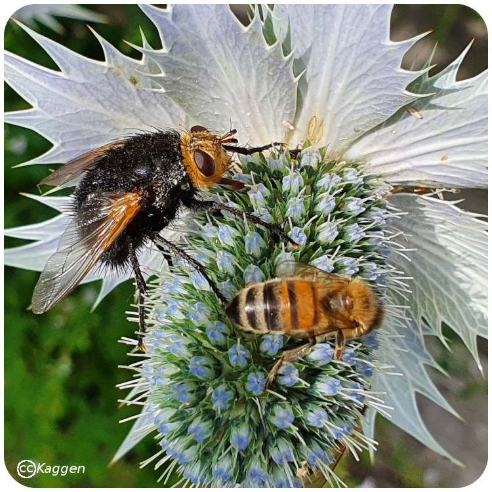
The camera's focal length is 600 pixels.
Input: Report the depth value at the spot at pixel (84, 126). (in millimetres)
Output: Along the camera's viewing axis, the spot at pixel (84, 126) is 57 mm out.
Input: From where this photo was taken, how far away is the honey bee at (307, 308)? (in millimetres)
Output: In camera coordinates, the honey bee at (307, 308) has a depth of 45 mm.
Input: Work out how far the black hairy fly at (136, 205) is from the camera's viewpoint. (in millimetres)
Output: The black hairy fly at (136, 205) sits 49 mm from the camera.
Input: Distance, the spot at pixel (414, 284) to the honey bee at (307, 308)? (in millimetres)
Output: distance from the spot at pixel (414, 284) to the honey bee at (307, 308) is roughly 21 mm
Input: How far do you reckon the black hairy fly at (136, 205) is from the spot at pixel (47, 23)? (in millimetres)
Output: In the real scene, the black hairy fly at (136, 205) and the spot at pixel (47, 23) are separated by 21 mm, point to point.
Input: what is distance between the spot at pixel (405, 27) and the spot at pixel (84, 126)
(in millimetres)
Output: The spot at pixel (405, 27) and the spot at pixel (84, 126) sit about 31 mm from each other.
